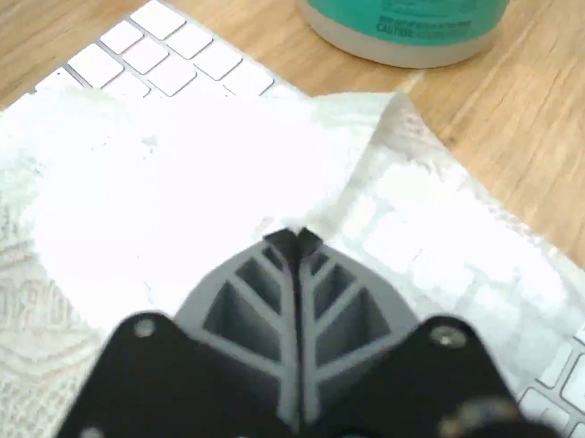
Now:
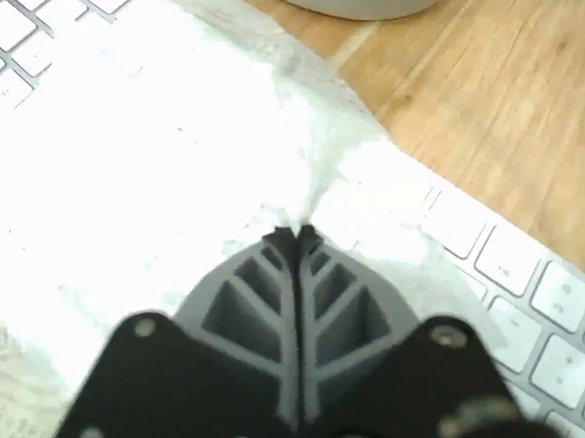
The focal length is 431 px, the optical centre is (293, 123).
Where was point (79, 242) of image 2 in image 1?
[164, 259]
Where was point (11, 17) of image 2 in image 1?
[100, 58]
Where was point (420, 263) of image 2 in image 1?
[464, 290]
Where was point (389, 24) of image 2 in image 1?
[435, 72]
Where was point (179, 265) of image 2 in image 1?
hidden
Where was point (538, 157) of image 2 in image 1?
[572, 196]
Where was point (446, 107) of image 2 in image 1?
[487, 149]
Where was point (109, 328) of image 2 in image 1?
hidden
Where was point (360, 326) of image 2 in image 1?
on the gripper
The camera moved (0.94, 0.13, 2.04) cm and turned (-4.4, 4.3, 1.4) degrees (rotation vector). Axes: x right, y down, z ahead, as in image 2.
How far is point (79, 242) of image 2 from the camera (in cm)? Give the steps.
In image 1: (164, 259)
Lens distortion: too large to triangulate
Depth by eye ≈ 12.1 cm
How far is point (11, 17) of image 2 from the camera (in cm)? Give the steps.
In image 1: (100, 58)
Lens distortion: too large to triangulate
Depth by eye ≈ 16.3 cm
